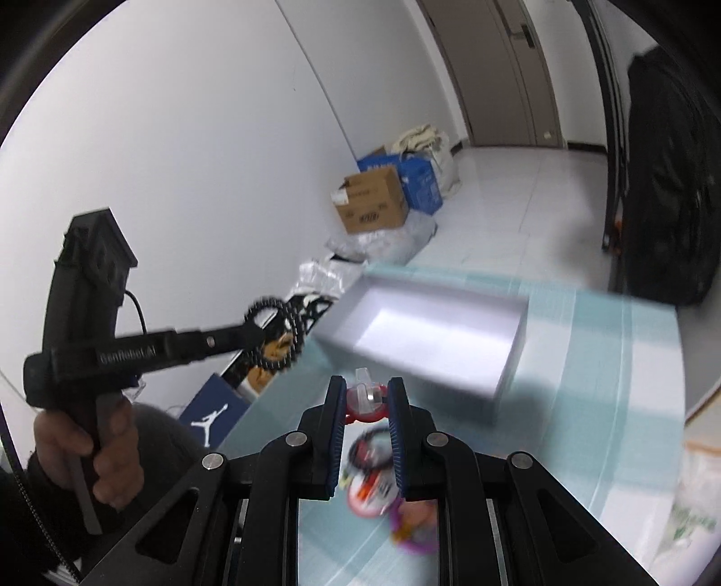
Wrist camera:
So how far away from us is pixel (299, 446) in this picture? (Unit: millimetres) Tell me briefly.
From the lens, pixel (299, 446) is about 75 millimeters away.
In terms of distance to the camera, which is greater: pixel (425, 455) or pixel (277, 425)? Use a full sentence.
Between pixel (425, 455) and pixel (277, 425), the greater distance from the camera belongs to pixel (277, 425).
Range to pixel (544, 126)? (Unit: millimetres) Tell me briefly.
The image puts pixel (544, 126) at a depth of 1483 millimeters.
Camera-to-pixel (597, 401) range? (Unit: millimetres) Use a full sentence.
Relative to the camera, pixel (597, 401) sits at a depth of 165 millimeters.
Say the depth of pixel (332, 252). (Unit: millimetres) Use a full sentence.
Relative to the camera, pixel (332, 252) sits at a depth of 1219 millimeters.
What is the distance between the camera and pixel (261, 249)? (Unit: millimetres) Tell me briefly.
Pixel (261, 249) has a depth from the camera of 990 millimeters.
